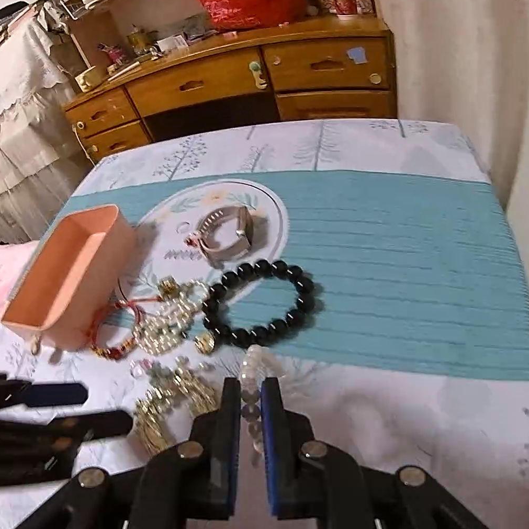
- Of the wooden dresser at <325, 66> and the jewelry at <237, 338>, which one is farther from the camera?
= wooden dresser
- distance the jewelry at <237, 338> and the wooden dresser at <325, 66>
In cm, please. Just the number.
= 80.8
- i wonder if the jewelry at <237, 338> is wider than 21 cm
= Nope.
